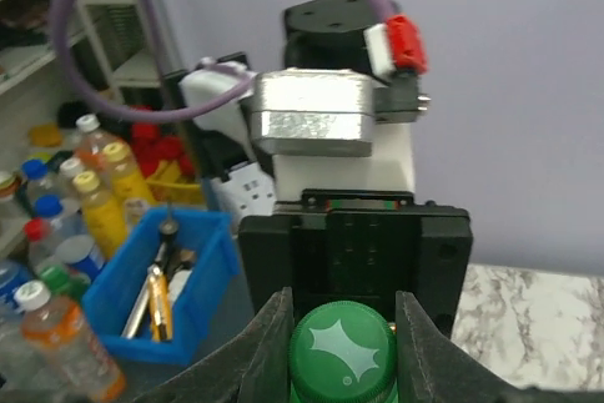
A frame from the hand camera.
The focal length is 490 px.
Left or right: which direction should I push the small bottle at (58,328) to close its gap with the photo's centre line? right
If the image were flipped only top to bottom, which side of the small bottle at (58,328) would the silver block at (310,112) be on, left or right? right
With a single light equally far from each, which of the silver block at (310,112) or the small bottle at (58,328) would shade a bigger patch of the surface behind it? the small bottle
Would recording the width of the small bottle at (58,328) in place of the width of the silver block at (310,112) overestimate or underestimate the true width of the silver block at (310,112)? overestimate
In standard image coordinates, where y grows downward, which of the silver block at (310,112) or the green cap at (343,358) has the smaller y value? the silver block
